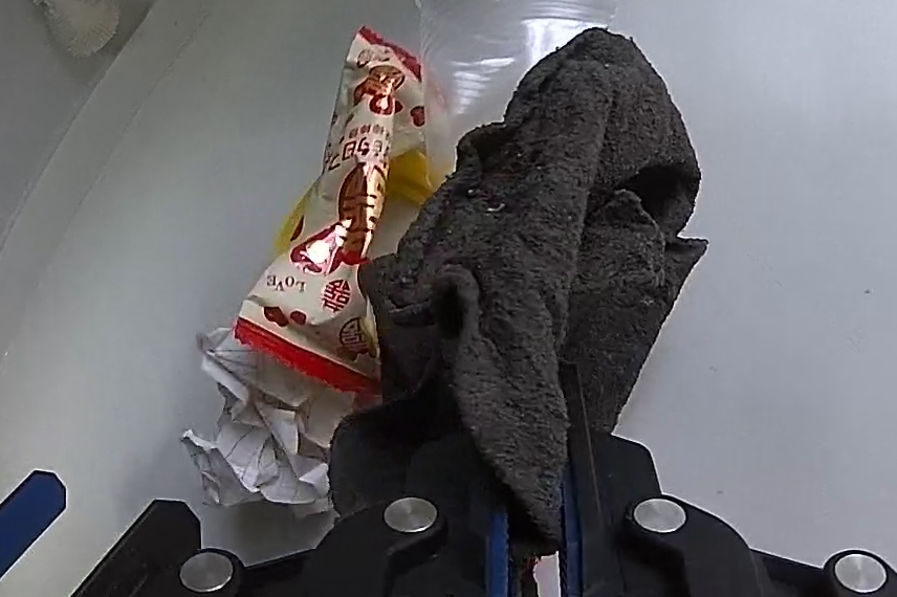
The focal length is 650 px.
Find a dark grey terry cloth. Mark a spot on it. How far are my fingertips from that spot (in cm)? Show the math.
Where the fingertips would meet: at (533, 419), depth: about 12.9 cm
Dark grey terry cloth: at (551, 251), depth: about 11.0 cm
Forward = object depth - fingertip depth = 11.0 - 12.9 = -1.9 cm
Right of the fingertips: about 0.3 cm
Down from the fingertips: about -3.5 cm
Straight-line distance = sqrt(forward^2 + right^2 + down^2) = sqrt((-1.9)^2 + 0.3^2 + (-3.5)^2) = 4.0 cm
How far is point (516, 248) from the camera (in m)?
0.108
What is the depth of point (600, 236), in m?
0.126
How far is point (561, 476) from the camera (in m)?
0.092
